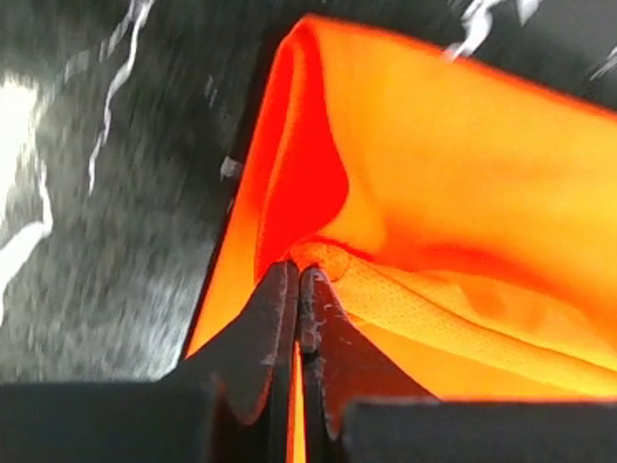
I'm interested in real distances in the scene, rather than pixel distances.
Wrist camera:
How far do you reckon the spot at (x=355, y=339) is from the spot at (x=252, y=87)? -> roughly 3.7 inches
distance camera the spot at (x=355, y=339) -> roughly 4.0 inches
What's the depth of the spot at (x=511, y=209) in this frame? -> roughly 7.7 inches
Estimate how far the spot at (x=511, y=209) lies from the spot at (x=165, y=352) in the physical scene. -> roughly 4.4 inches
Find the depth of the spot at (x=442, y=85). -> roughly 7.2 inches
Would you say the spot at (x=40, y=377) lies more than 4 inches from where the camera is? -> yep
